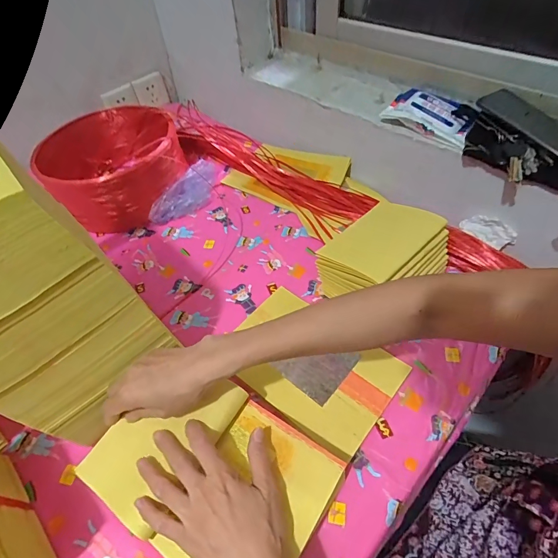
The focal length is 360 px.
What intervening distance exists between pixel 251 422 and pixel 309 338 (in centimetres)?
13.2

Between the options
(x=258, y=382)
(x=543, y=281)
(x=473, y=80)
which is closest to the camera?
(x=543, y=281)

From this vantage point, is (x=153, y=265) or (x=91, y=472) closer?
(x=91, y=472)

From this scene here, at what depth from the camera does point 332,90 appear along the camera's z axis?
2.396 ft

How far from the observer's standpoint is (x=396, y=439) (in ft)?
1.40

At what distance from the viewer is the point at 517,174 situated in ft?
1.54

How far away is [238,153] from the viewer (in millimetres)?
736

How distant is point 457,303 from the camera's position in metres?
0.31

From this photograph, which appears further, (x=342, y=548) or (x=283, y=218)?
(x=283, y=218)

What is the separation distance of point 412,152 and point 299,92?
270mm

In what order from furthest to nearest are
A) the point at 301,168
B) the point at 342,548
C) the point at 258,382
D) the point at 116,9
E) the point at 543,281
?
the point at 116,9, the point at 301,168, the point at 258,382, the point at 342,548, the point at 543,281

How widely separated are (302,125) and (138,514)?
715 millimetres

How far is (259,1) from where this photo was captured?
0.81 meters

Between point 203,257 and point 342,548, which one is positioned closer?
point 342,548

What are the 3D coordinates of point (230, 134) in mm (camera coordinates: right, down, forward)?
(-118, -353, 876)

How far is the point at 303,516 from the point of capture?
13.44 inches

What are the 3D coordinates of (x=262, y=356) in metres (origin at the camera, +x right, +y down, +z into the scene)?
(-0.016, 0.075, 0.349)

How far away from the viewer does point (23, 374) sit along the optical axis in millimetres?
338

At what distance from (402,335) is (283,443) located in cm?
17.1

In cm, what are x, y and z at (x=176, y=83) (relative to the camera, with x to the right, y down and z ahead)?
(-29.6, -56.7, 103.9)

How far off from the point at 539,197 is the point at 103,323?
58.0cm

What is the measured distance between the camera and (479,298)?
294 mm
